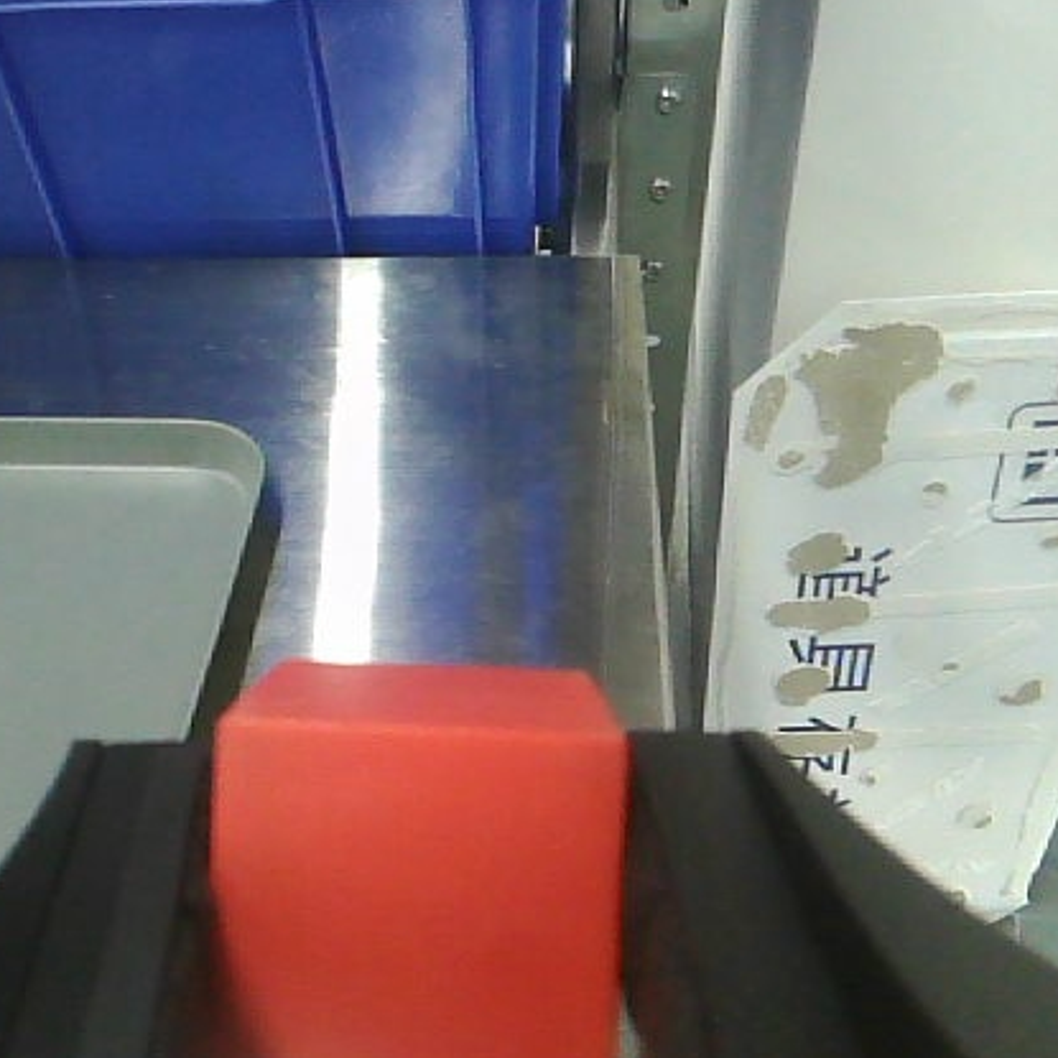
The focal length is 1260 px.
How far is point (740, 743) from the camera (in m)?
0.107
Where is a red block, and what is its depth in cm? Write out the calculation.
Pixel: (416, 842)
Opposite edges: (215, 894), (618, 904)
Size in the image = √((618 - 215)² + (904 - 894)²) = 403 px
Actual size ≈ 3.1 cm
Distance from the camera = focal length · actual size / size in the image = 1260 · 3.1 / 403 = 9.7 cm
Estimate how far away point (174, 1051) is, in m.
0.082
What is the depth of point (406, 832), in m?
0.097
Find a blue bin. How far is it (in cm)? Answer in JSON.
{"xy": [251, 82], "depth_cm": 52.5}
